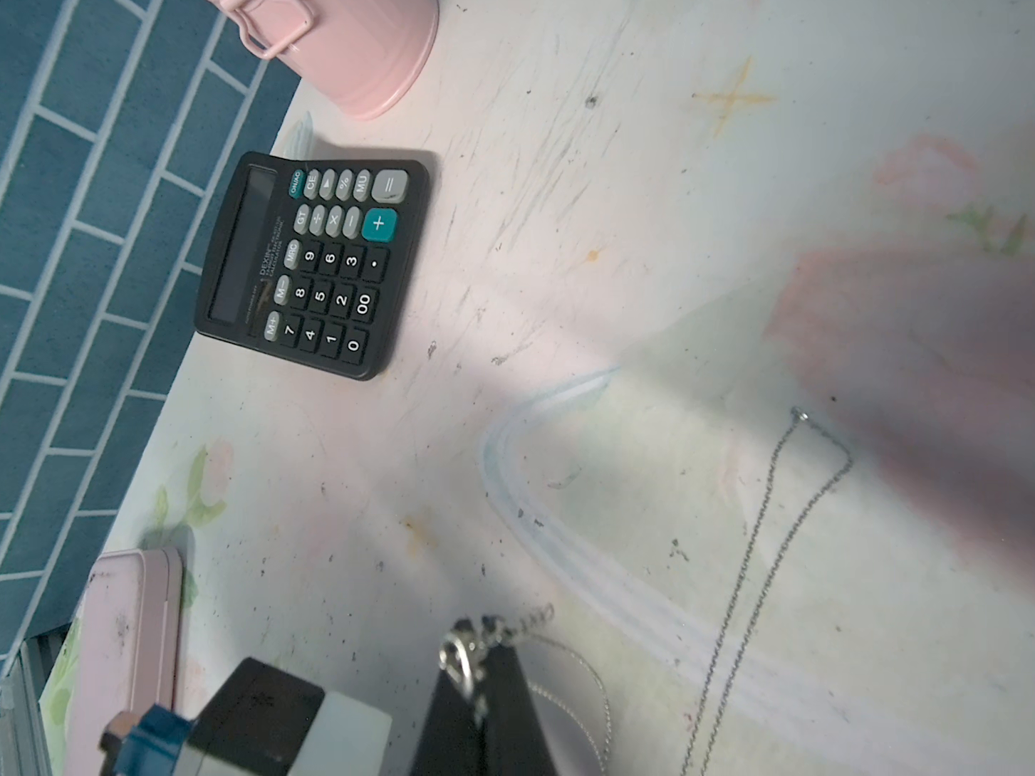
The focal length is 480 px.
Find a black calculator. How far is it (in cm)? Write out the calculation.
Position in the image: (317, 226)
Endpoints: (284, 358), (334, 160)
Size in the image = sqrt((334 - 284)^2 + (358 - 160)^2) = 204 px
Actual size ≈ 11.8 cm
Distance = focal length * actual size / size in the image = 480 * 11.8 / 204 = 27.8 cm
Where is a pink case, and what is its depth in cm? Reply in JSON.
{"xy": [127, 643], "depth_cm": 31.0}
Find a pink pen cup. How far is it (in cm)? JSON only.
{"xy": [331, 6], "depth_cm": 25.0}
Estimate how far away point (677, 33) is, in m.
0.208
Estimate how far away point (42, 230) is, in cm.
36.2
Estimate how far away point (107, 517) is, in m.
0.487
